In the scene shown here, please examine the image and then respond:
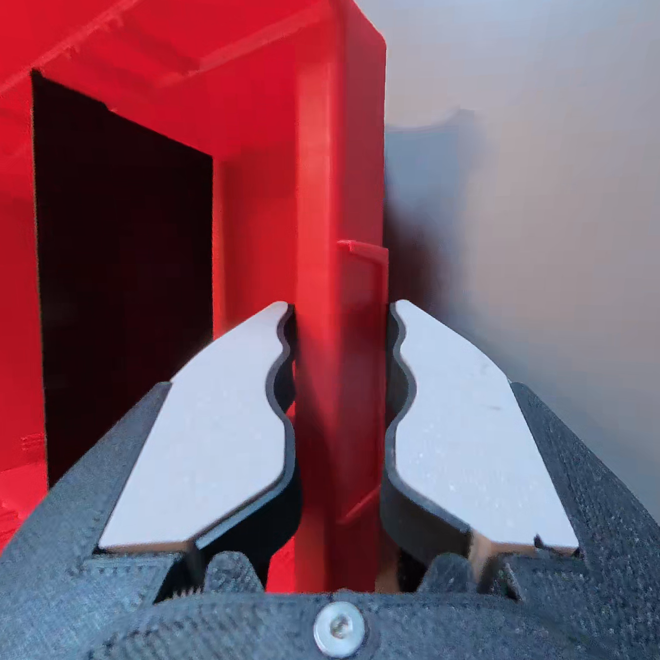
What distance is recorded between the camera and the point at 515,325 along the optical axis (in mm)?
136

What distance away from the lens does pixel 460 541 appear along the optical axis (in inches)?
2.50

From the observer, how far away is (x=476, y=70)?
14.1 centimetres

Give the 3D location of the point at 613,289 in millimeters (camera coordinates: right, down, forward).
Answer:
(82, -11, 120)

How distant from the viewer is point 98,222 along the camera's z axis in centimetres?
16.2

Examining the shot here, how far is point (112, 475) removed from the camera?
0.073 m

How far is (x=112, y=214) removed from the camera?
6.53 inches

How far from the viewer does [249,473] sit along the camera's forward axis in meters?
0.073

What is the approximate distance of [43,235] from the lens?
147mm

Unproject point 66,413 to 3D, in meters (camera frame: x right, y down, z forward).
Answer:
(-0.096, 0.031, 0.160)

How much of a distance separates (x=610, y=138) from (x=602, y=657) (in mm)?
126

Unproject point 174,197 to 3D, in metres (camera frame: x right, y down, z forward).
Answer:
(-0.065, -0.056, 0.186)

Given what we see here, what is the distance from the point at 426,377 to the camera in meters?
0.094
